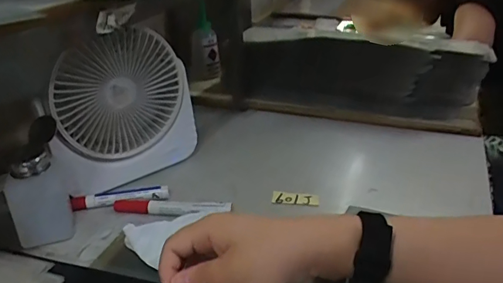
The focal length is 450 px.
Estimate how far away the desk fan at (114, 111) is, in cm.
54.7
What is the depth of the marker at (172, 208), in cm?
51.7
